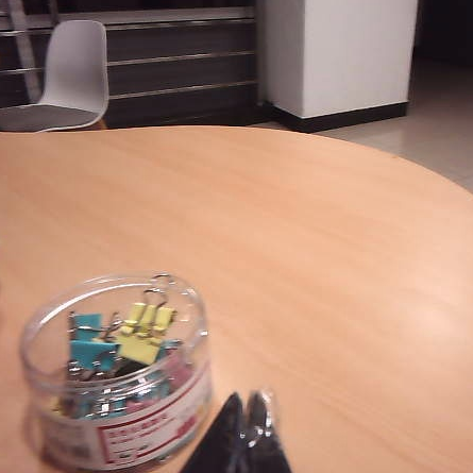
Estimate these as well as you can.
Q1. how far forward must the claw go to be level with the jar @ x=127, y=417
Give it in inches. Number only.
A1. 3.7

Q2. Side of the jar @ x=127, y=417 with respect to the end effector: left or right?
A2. left

